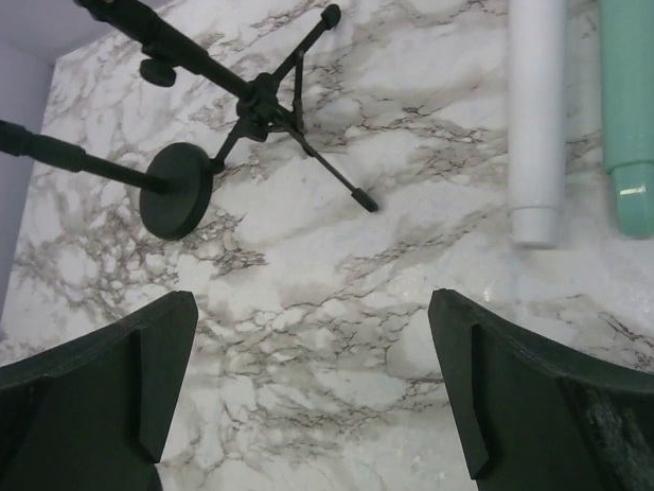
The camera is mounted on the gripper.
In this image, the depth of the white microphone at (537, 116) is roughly 24.2 centimetres.
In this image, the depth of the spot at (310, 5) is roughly 40.3 centimetres.
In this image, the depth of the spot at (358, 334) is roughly 31.6 centimetres.
